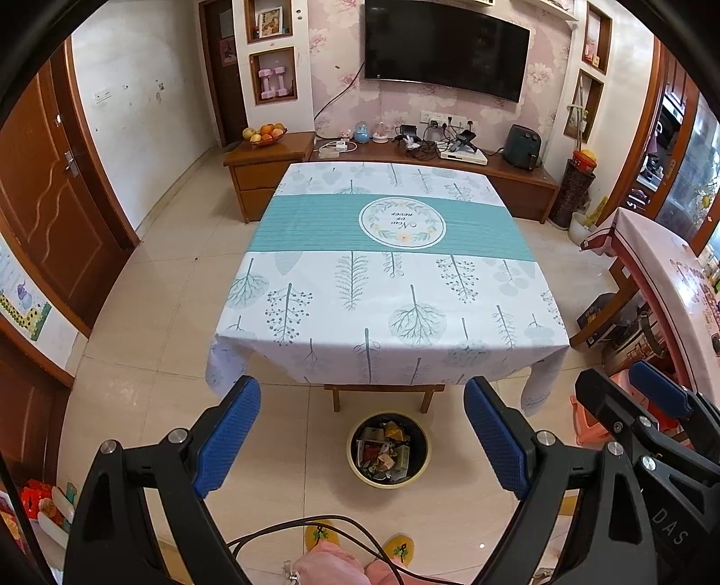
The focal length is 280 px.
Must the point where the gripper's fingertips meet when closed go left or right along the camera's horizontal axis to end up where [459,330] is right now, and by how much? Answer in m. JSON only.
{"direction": "right", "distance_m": 0.172}

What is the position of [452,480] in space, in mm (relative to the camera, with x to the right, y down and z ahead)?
(348, 647, 831)

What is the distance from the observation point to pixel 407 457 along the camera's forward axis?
2.528ft

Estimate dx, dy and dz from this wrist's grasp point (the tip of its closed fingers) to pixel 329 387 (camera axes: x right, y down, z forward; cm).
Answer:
(-10.0, 25.1, 79.4)

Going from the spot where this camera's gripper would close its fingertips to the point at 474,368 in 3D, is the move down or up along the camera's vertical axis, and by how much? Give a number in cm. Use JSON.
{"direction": "down", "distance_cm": 8.6}

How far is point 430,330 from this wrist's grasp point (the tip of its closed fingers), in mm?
342

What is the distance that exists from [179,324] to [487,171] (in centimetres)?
205.0

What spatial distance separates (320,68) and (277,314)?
1.763m

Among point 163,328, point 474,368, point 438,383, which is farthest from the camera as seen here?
point 163,328

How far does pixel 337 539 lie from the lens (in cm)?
68.1

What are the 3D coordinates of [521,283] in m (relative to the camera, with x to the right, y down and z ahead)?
(0.347, -0.045, 0.516)

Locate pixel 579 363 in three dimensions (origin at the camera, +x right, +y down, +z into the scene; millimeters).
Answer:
(1162, 310, 1090)

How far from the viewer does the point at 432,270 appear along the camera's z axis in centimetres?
53.3

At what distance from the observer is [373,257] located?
21.72 inches

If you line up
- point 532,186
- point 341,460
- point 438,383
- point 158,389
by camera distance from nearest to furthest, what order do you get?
point 438,383
point 341,460
point 158,389
point 532,186

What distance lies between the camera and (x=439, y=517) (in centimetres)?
74.5

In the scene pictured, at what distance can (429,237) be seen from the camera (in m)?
0.593

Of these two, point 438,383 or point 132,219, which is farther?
point 132,219

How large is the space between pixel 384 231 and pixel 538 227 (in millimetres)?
1809

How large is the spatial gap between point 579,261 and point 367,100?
1.919m

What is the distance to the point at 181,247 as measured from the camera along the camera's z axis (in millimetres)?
1607

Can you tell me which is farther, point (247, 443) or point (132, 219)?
point (132, 219)

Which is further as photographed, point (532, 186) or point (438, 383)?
point (532, 186)

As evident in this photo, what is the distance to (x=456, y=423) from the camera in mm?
969

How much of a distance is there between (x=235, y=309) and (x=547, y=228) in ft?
7.331

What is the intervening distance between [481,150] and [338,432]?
207.1 centimetres

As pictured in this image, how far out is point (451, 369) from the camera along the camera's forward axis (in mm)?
489
